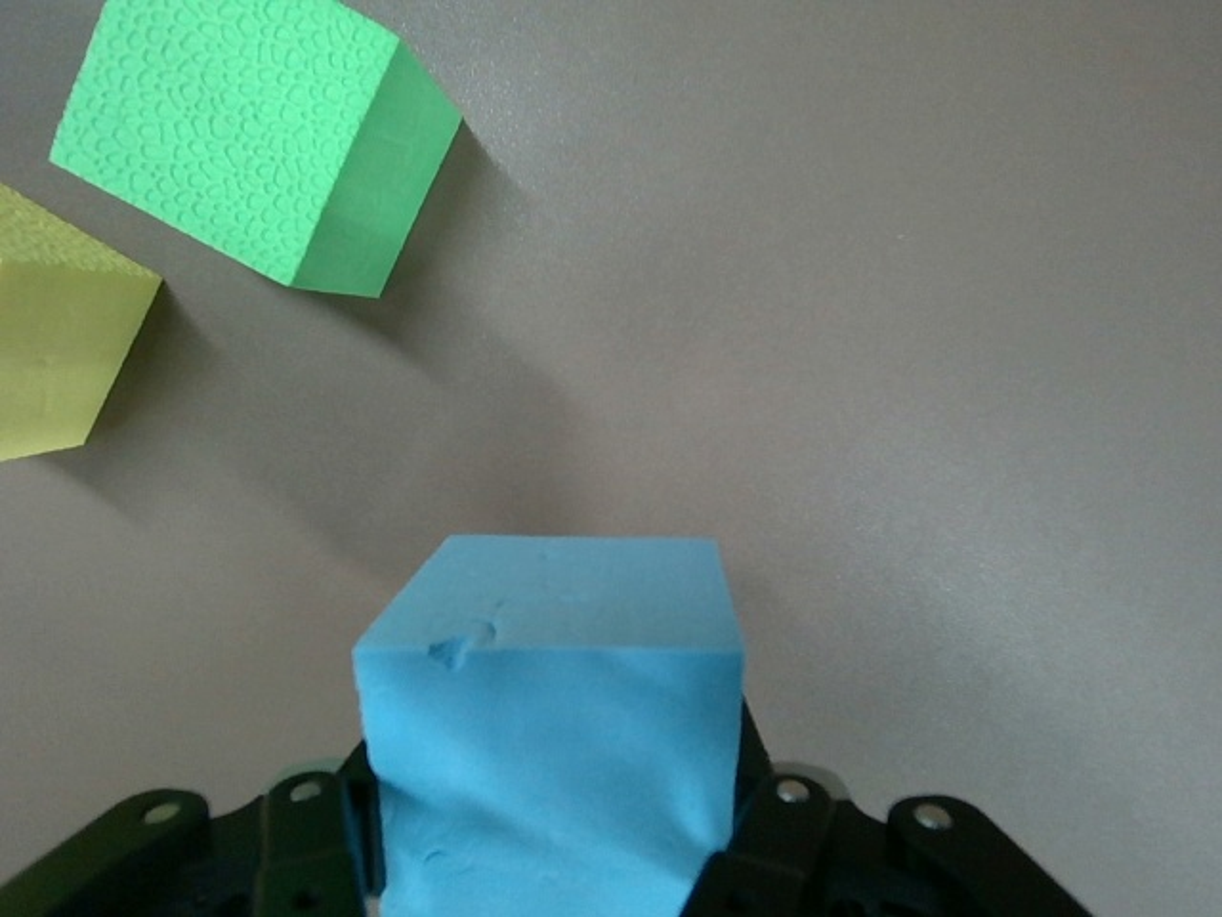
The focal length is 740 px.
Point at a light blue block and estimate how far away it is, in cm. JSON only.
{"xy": [548, 682], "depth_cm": 11.1}
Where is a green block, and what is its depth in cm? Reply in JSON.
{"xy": [277, 128], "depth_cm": 16.3}
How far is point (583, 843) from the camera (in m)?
0.12
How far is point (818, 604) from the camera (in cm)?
24.4
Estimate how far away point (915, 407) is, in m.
0.23
